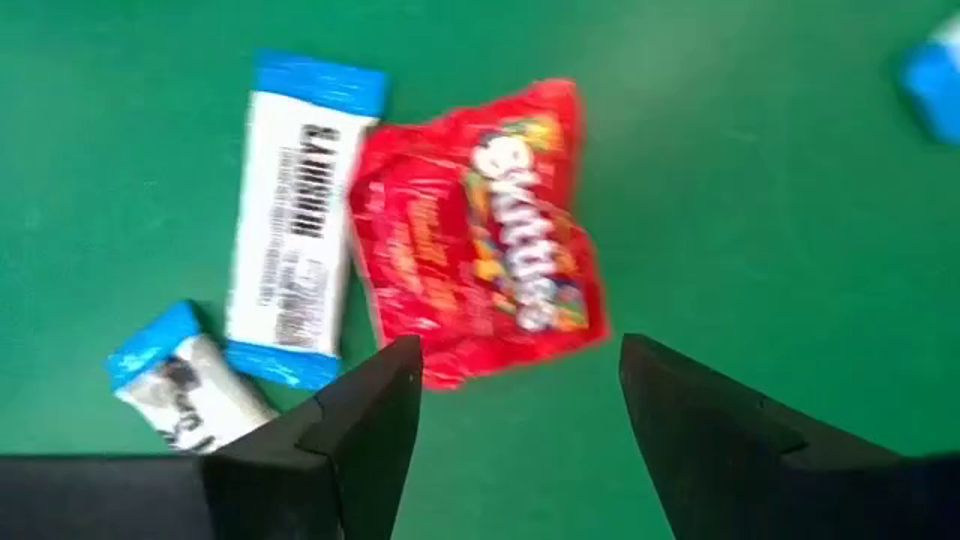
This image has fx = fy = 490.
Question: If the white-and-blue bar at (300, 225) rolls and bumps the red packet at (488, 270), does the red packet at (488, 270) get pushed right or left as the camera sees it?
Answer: right

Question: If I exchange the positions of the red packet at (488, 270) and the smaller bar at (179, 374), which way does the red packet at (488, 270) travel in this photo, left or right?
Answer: left

